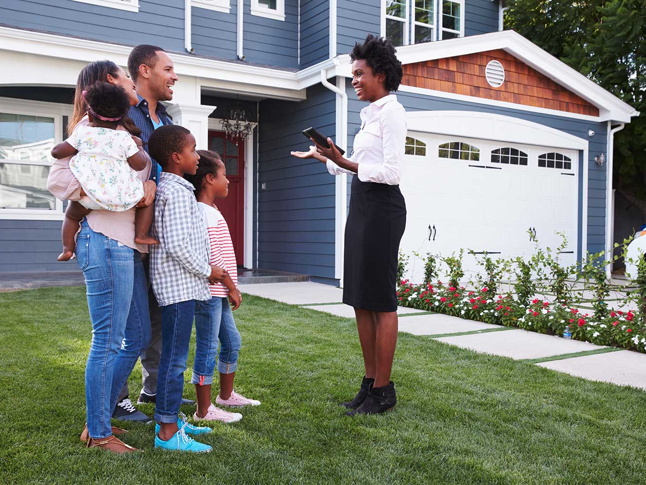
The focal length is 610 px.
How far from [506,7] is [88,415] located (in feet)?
37.9

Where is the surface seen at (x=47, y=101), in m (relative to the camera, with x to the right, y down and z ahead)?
(-3.97, -2.03, 8.85)

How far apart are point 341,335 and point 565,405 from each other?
2041mm

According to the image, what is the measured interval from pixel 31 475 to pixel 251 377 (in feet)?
4.94

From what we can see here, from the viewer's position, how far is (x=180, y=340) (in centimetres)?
240

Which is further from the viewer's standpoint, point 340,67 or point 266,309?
point 340,67

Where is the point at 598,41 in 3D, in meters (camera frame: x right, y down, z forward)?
(5.18, -3.78, 11.31)

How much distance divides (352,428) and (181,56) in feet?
21.1

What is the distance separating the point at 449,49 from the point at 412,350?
608cm

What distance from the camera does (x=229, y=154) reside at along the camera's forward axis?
34.0 feet

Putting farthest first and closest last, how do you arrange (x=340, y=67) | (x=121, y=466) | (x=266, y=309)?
1. (x=340, y=67)
2. (x=266, y=309)
3. (x=121, y=466)

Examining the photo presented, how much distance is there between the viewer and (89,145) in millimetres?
2214

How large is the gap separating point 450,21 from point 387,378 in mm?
9605

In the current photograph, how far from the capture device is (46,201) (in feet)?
29.4

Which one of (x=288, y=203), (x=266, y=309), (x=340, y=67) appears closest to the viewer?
(x=266, y=309)

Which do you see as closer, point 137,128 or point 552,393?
point 137,128

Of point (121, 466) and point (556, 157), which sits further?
point (556, 157)

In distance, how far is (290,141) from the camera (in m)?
9.58

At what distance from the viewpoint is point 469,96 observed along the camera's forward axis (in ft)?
31.0

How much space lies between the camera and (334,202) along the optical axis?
859cm

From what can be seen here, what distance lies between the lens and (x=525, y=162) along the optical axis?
33.3 ft

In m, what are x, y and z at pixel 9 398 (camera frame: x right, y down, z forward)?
(-1.52, 0.76, 2.99)

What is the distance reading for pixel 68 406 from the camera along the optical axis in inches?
114
